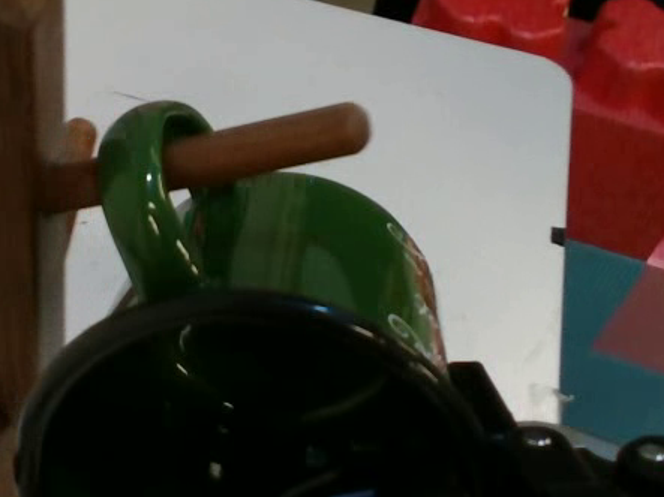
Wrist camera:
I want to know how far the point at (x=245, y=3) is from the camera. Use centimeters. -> 70 cm.
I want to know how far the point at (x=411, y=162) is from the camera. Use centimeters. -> 61 cm.
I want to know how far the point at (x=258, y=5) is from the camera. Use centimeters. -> 71 cm.
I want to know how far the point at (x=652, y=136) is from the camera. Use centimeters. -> 83 cm.
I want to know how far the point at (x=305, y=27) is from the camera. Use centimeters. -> 69 cm.
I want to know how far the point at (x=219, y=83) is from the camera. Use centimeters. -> 63 cm.
